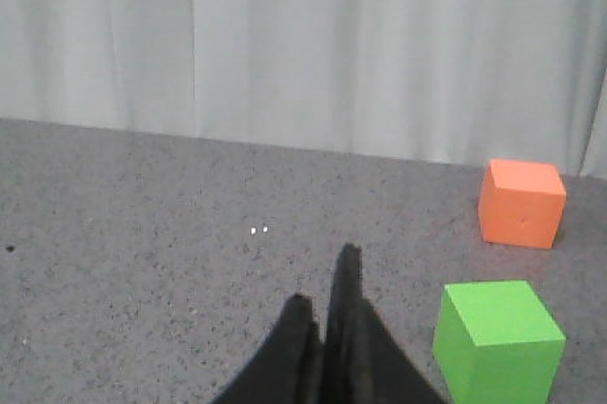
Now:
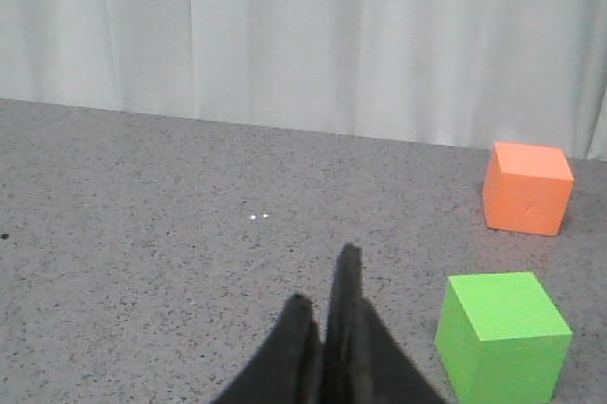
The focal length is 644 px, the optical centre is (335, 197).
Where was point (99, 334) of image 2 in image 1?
[103, 342]
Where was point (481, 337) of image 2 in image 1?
[476, 342]
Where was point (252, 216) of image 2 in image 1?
[252, 230]
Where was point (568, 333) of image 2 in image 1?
[561, 338]
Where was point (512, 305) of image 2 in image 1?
[507, 311]
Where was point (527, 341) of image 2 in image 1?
[521, 344]
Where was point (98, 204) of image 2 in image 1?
[101, 218]
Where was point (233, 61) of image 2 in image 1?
[235, 80]
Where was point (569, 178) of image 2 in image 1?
[562, 193]
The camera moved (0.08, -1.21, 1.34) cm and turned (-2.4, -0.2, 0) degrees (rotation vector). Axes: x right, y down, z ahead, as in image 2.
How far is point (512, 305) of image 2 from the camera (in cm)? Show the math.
In image 1: (507, 311)
Lens distortion: small
Corrected for the turn = (507, 311) rotated by (2.4, 0.2, 0) degrees = (508, 283)
Disparity in y = 283 - 305 = -22 px
Pixels from centre = 283 - 197 = 86 px
Depth = (focal length × move down - pixels from centre × move ahead) / disparity = (644 × (-1.21) - 86 × 1.34) / (-22) = (-779.24 - 115.24) / (-22) = -894.48 / (-22) = 40.7 cm
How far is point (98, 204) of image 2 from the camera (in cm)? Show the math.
In image 1: (101, 218)
Lens distortion: small
Corrected for the turn = (101, 218) rotated by (2.4, 0.2, 0) degrees = (104, 191)
Disparity in y = 191 - 204 = -13 px
Pixels from centre = 191 - 197 = -6 px
Depth = (focal length × move down - pixels from centre × move ahead) / disparity = (644 × (-1.21) - (-6) × 1.34) / (-13) = (-779.24 - (-8.04)) / (-13) = -771.2 / (-13) = 59.3 cm
